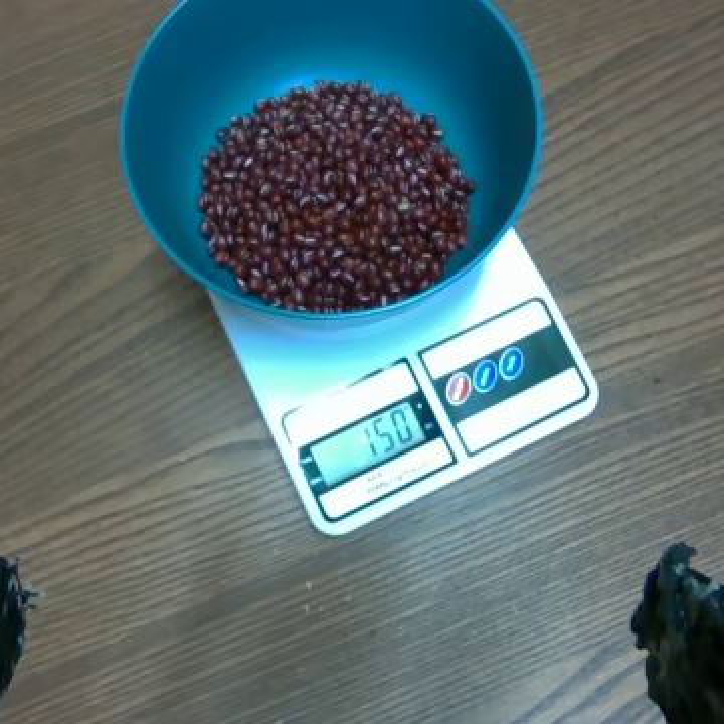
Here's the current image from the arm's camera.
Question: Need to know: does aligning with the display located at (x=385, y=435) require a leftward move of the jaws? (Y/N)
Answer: N

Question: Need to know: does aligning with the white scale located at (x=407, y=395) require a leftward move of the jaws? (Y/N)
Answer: N

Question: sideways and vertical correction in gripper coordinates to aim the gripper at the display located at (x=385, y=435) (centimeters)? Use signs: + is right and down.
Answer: (2.2, 9.6)

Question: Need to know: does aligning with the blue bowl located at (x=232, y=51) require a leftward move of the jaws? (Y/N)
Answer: Y

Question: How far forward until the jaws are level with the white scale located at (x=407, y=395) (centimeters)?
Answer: 20.5

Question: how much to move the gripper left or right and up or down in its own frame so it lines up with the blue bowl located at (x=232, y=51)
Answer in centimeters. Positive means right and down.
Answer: (-5.0, -6.9)

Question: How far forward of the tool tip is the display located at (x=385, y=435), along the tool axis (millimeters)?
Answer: 195

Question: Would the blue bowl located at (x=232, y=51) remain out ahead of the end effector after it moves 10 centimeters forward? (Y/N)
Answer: Y

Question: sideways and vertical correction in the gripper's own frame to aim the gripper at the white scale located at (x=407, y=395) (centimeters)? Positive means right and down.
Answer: (3.2, 8.0)

